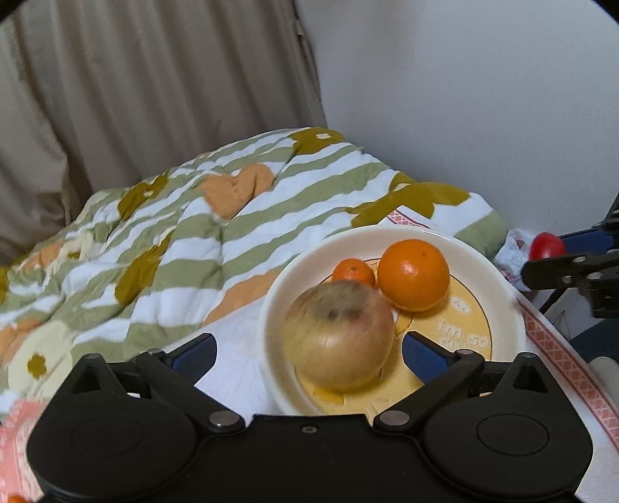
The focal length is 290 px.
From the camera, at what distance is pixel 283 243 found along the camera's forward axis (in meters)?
0.574

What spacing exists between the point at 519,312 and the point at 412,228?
0.399 feet

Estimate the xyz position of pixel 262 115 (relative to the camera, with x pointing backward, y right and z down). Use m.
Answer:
(-1.193, -0.225, -0.717)

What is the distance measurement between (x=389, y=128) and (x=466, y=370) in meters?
0.944

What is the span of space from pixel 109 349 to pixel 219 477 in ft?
1.922

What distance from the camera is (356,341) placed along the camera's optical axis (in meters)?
0.156

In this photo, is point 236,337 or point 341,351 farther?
point 236,337

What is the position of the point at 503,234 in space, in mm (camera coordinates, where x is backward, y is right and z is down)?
(-429, 341, -63)

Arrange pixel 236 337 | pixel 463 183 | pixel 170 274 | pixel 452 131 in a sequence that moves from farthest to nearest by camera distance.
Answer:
pixel 463 183, pixel 452 131, pixel 170 274, pixel 236 337

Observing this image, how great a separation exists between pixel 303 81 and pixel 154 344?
3.712 ft

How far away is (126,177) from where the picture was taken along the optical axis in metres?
1.041

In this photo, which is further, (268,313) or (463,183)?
(463,183)

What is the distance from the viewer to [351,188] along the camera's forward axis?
0.682 m

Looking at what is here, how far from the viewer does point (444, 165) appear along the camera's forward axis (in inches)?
28.83

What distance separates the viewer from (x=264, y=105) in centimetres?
116.1

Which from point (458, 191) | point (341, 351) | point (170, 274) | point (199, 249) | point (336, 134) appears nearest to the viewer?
point (341, 351)

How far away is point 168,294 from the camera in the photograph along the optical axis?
1.582 feet

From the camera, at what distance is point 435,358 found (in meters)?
0.107

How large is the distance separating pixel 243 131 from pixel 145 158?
46.2 centimetres

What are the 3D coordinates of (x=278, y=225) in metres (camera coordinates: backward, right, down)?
(-0.650, -0.073, -0.101)

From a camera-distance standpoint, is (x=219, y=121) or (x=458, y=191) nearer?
(x=458, y=191)

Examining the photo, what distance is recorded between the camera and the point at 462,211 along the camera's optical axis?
43.3 centimetres

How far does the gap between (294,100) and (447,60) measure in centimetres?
82.5
